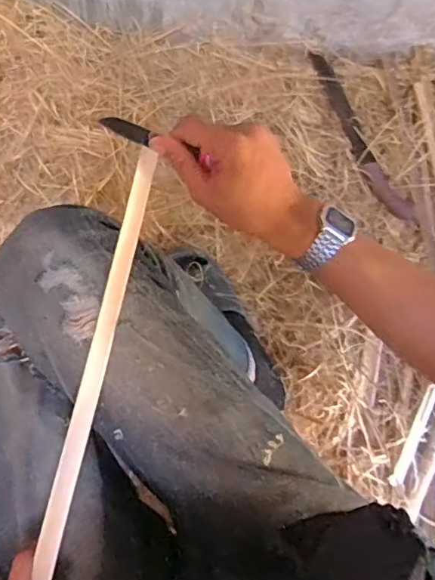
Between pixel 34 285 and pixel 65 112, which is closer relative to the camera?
pixel 34 285

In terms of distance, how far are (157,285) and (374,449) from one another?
0.527 meters

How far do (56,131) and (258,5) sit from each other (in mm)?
481

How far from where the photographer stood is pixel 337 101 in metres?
1.042

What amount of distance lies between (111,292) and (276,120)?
0.686 m

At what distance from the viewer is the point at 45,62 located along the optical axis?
94.2 cm

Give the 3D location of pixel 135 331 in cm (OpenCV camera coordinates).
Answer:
(-6.8, 3.2, 42.2)

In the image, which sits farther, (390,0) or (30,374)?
(390,0)

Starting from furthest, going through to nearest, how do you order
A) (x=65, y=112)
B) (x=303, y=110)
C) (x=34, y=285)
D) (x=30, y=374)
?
1. (x=303, y=110)
2. (x=65, y=112)
3. (x=30, y=374)
4. (x=34, y=285)

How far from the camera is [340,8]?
0.980m

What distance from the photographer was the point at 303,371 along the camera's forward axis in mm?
873

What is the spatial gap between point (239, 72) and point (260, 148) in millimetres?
694

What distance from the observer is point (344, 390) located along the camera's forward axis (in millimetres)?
836

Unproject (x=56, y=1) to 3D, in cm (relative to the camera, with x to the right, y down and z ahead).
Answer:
(-32.1, -57.5, 90.5)

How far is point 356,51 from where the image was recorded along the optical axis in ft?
3.575

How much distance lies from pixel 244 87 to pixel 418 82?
367 mm

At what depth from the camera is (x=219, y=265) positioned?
93.1cm

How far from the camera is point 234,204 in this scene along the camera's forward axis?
1.377 feet

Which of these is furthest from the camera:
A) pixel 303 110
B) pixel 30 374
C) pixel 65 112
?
pixel 303 110

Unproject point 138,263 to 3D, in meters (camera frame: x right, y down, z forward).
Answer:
(-0.072, -0.025, 0.455)

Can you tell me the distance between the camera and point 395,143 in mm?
989

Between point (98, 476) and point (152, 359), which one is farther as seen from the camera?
point (98, 476)

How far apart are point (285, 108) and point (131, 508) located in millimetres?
791
